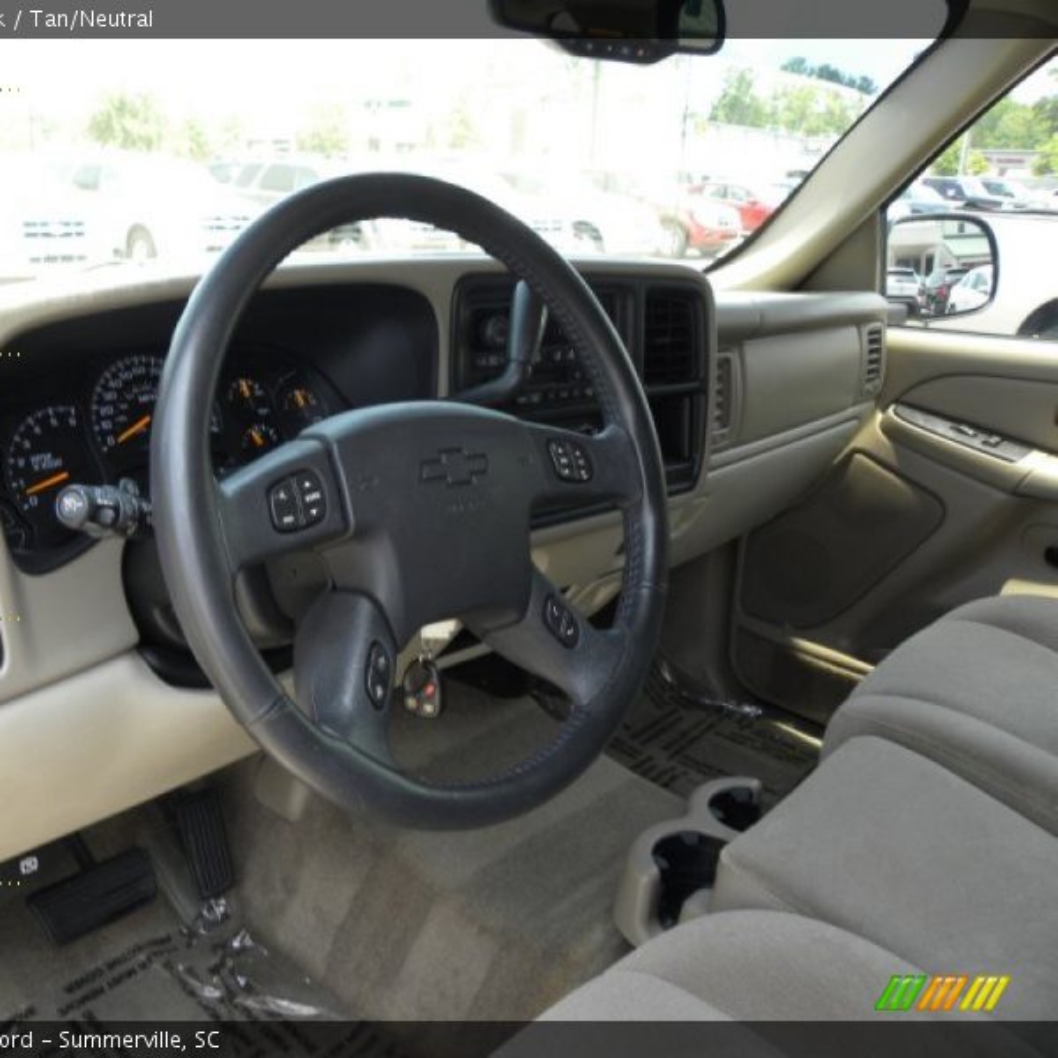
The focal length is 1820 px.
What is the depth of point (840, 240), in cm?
210.4
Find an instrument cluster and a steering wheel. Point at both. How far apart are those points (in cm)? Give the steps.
Instrument cluster: pixel (126, 434), depth ≈ 131.8 cm
Steering wheel: pixel (406, 528), depth ≈ 114.1 cm
Gap in the image plane ≈ 20.9 cm
Depth gap = 131.8 − 114.1 = 17.7 cm
Total distance = √(gap in the image plane² + depth gap²) = √(20.9² + 17.7²) = 27.4 cm
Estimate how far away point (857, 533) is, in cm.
208.7
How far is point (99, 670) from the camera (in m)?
1.290
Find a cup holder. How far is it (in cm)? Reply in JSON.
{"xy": [683, 859], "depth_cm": 153.5}
